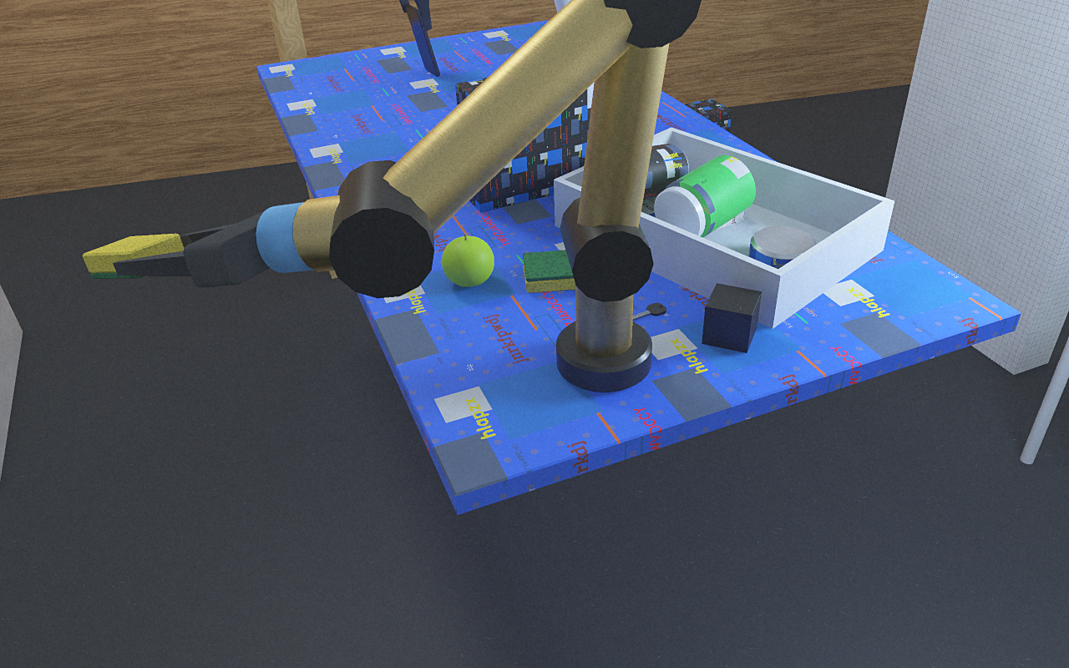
sensor-to-jar at (x=707, y=196) distance:
1110mm.
sensor-to-can at (x=779, y=245) distance:
1109mm.
sensor-to-spot at pixel (x=751, y=325) distance:
965mm.
